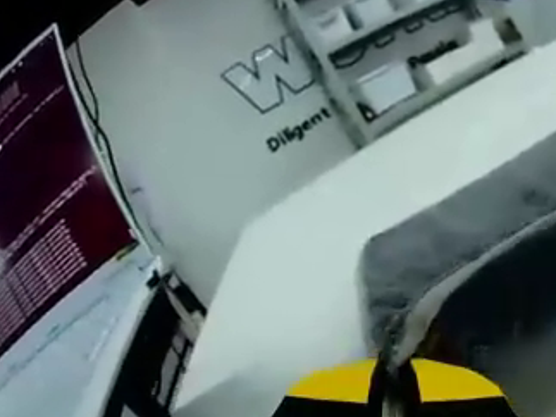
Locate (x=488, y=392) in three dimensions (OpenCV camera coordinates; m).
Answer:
(0.051, 0.049, 0.075)

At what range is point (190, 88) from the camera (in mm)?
2621

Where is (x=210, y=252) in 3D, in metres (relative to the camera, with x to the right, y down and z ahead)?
(-0.515, 0.322, 2.719)

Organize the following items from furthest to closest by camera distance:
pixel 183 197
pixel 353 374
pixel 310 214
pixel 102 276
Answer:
1. pixel 183 197
2. pixel 310 214
3. pixel 102 276
4. pixel 353 374

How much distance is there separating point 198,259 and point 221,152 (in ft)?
2.620

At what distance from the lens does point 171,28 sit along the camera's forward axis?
2.538m

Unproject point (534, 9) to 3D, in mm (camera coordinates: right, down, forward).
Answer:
(1585, -1355, 1703)

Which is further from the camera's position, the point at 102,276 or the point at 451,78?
the point at 451,78

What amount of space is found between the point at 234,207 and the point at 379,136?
118.0 centimetres

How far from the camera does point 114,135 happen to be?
2554mm

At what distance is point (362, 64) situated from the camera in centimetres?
262.1

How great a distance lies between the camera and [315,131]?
107.03 inches

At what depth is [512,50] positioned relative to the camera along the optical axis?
1976 mm

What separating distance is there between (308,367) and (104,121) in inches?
108.78

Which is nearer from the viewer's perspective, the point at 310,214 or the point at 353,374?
the point at 353,374

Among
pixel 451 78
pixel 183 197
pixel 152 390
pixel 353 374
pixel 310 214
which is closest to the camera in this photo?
pixel 353 374

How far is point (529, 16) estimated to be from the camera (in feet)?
5.633

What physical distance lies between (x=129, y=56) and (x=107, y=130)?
22.70 inches

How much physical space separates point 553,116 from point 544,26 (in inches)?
84.34

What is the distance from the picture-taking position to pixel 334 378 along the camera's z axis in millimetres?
97

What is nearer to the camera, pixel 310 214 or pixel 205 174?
pixel 310 214

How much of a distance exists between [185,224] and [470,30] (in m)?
2.547

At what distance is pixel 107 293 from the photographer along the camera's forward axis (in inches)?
10.47
